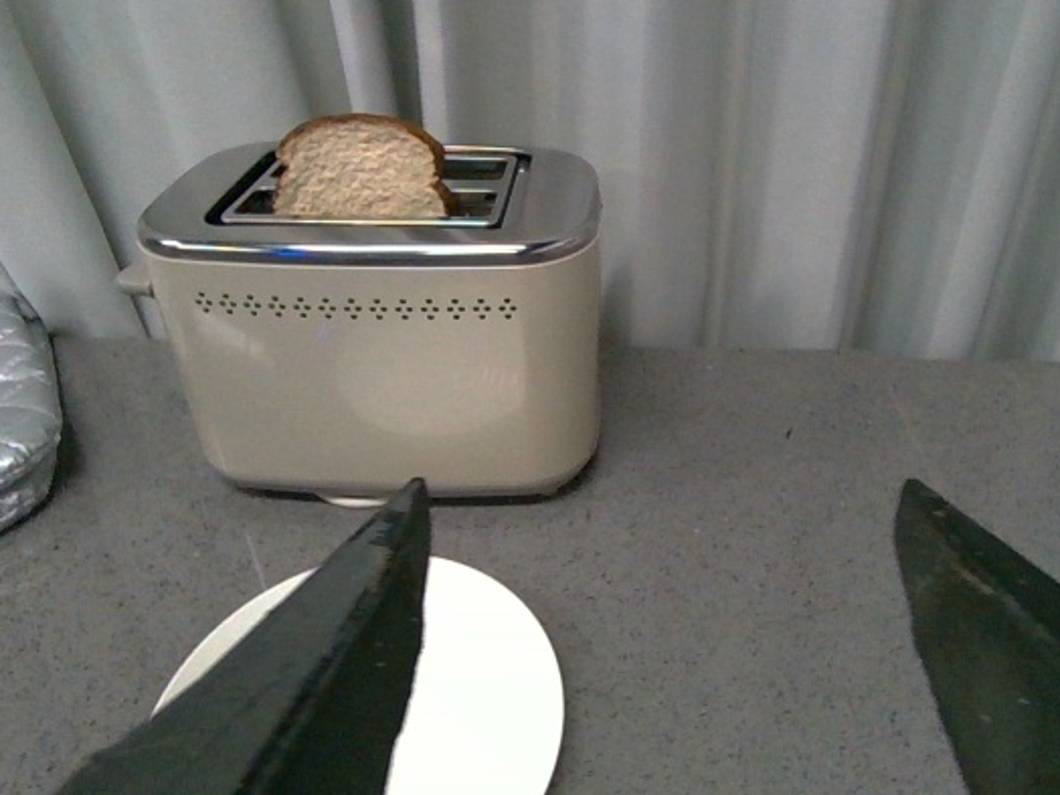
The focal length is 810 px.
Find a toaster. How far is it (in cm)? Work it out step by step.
Position in the image: (359, 359)
Endpoints: (164, 322), (597, 322)
Apparent size = 597 - 164 = 433 px
Physical size ≈ 23.6 cm
Depth = focal length × physical size / apparent size = 810 × 23.6 / 433 = 44.1 cm
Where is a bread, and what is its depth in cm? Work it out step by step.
Position in the image: (352, 166)
Endpoints: (284, 166), (442, 166)
Apparent size = 442 - 284 = 158 px
Physical size ≈ 8.8 cm
Depth = focal length × physical size / apparent size = 810 × 8.8 / 158 = 45.1 cm
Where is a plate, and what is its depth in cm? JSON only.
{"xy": [484, 715], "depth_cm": 36.5}
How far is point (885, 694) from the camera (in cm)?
38.8
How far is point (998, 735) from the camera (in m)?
0.079
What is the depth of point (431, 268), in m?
0.404
